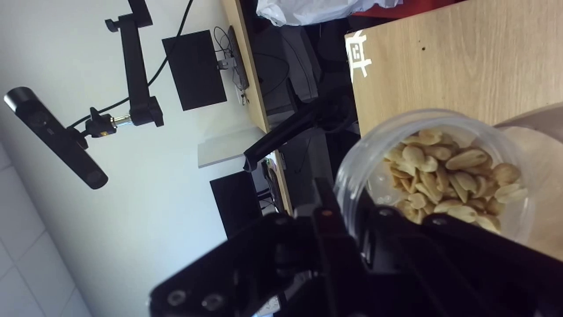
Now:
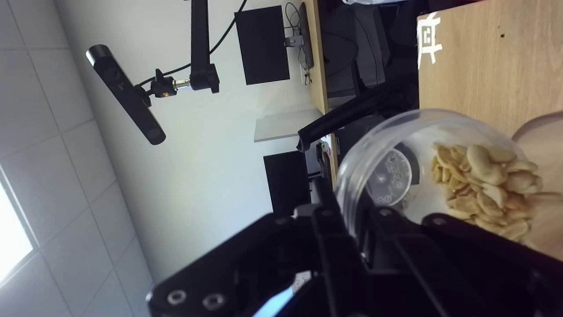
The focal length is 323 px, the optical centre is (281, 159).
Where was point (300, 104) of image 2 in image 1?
[240, 124]
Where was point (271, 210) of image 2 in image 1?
[224, 234]
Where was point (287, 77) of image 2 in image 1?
[224, 99]
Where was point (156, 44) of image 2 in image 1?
[77, 77]
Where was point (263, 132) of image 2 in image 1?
[207, 157]
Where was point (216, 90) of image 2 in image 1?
[161, 124]
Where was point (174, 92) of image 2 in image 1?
[113, 130]
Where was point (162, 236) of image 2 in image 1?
[106, 283]
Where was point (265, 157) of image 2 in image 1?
[211, 182]
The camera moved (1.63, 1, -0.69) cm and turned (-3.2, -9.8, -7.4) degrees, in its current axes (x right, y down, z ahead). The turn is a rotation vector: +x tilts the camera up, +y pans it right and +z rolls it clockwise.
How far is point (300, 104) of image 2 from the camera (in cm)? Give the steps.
Match in image 1: (240, 124)
Lens distortion: small
With the camera's turn undone = (240, 124) rotated by (3.2, 9.8, 7.4) degrees = (301, 104)
Shift in x = 301 − 300 = 1 px, too small to triangulate
Depth by eye ≈ 296.2 cm
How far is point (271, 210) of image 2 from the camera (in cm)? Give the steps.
Match in image 1: (224, 234)
Lens distortion: small
With the camera's turn undone = (224, 234) rotated by (3.2, 9.8, 7.4) degrees = (272, 210)
Shift in x = 272 − 271 = 1 px, too small to triangulate
Depth by eye ≈ 331.4 cm
